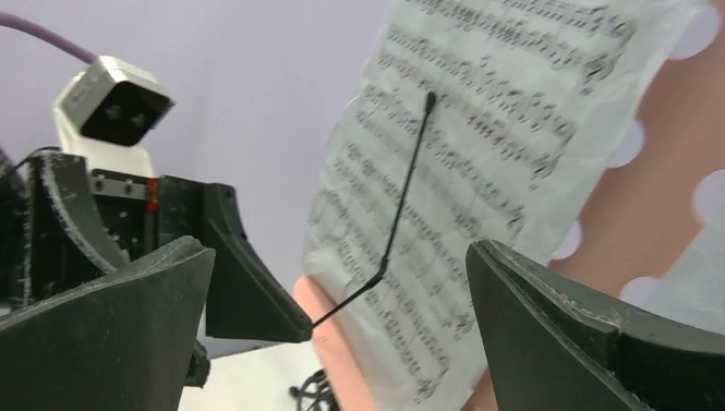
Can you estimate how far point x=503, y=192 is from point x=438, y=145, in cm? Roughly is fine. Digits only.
6

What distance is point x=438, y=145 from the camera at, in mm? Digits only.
261

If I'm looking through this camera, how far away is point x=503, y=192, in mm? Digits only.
213

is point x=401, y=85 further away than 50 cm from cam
No.

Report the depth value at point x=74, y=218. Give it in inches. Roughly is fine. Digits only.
8

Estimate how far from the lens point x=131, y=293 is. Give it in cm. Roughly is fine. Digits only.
10

